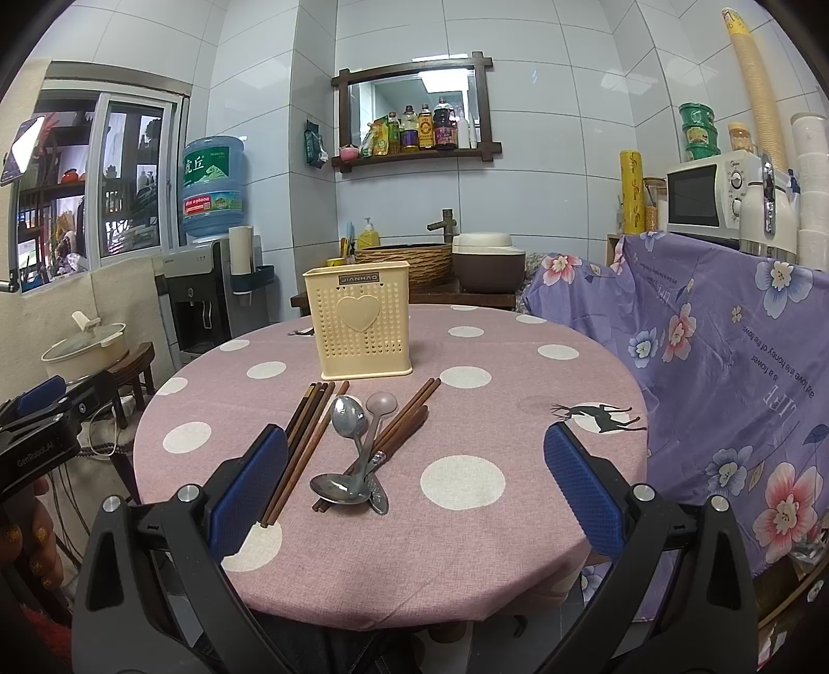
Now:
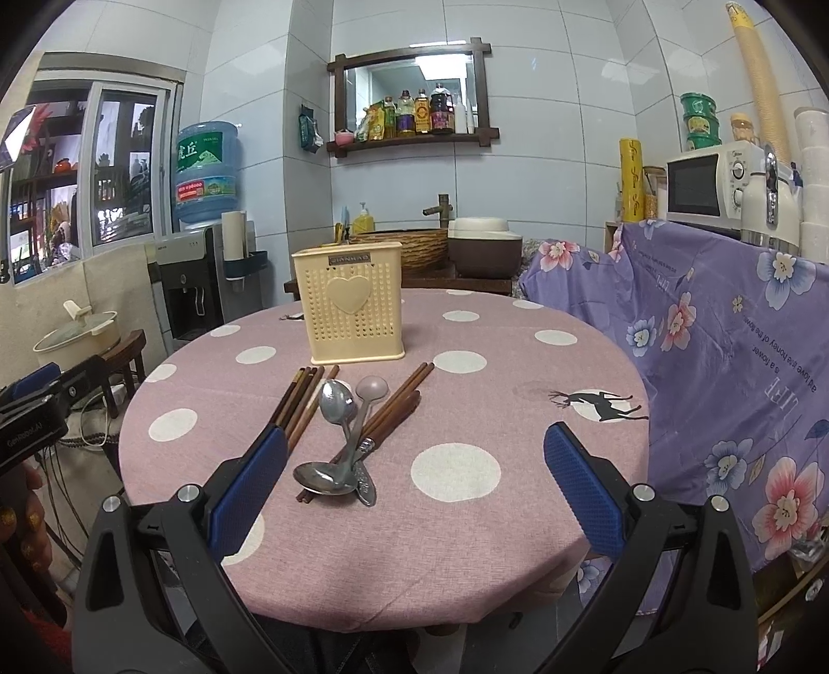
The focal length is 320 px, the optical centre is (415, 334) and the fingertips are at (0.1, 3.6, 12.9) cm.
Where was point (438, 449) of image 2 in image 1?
[446, 461]
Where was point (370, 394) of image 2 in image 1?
[380, 409]
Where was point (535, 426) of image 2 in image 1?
[537, 439]
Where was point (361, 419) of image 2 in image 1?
[372, 433]
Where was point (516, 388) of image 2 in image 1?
[519, 402]
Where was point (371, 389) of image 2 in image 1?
[381, 404]
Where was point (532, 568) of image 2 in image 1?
[534, 570]
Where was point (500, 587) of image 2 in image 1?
[504, 588]
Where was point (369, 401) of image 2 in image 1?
[379, 415]
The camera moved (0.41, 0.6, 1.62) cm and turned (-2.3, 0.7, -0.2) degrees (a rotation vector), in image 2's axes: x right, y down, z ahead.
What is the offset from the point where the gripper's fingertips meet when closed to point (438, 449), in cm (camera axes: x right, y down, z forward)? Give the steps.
In image 1: (446, 461)
Lens distortion: small
Corrected for the turn = (446, 461) rotated by (2.3, -0.7, 0.2) degrees = (441, 446)
Disparity in x = 441 − 438 = 3 px, too small to triangulate
Estimated depth ≈ 26.1 cm
Right of the camera ≈ 2.0 cm
Down from the camera ≈ 9.8 cm
Offset = (right, down, depth) − fingertips = (2.0, 9.8, 26.1) − (0.1, 3.6, 12.9) = (1.9, 6.2, 13.2) cm
If I closed now, would that point be between the fingertips? no
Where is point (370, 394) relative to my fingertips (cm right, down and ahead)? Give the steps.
In image 1: (380, 409)
Lens distortion: small
Corrected for the turn = (380, 409) rotated by (2.3, -0.7, 0.2) degrees = (376, 396)
Disparity in x = 376 − 370 = 6 px, too small to triangulate
Estimated depth ≈ 33.7 cm
Right of the camera = (x − centre x) × depth / focal length = (370 − 415) × 33.7 / 320 = -4.7 cm
Down from the camera = (y − centre y) × depth / focal length = (394 − 334) × 33.7 / 320 = 6.3 cm
Offset = (right, down, depth) − fingertips = (-4.7, 6.3, 33.7) − (0.1, 3.6, 12.9) = (-4.8, 2.7, 20.8) cm
If I closed now, would that point be between the fingertips? no
